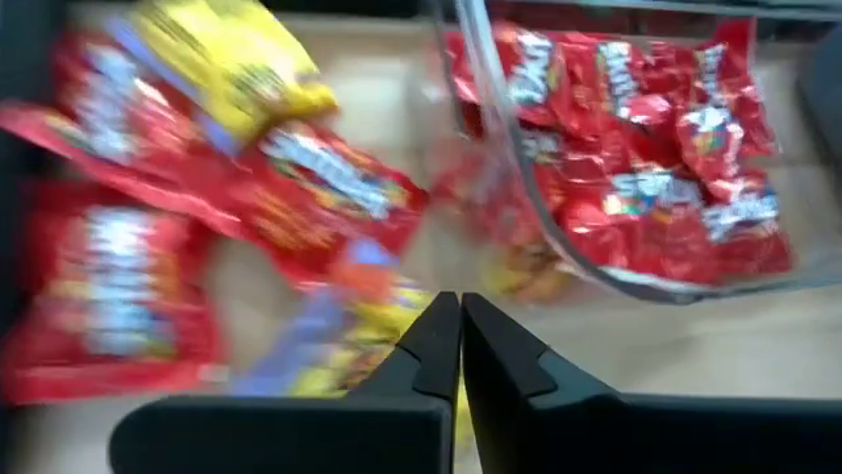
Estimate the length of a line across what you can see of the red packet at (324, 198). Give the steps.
Real span ≈ 6.1 cm
Edges: (282, 271), (354, 148)
Span in the image = sqrt((354 - 282)^2 + (271 - 148)^2) = 143 px
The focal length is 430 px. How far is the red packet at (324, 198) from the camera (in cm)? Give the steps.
Depth = focal length * real span / span in the image = 430 * 6.1 / 143 = 18.3 cm
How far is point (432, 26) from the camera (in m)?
0.225
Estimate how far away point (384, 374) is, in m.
0.065
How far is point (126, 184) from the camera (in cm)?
15.3
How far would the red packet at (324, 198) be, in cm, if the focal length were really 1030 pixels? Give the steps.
Depth = focal length * real span / span in the image = 1030 * 6.1 / 143 = 43.9 cm
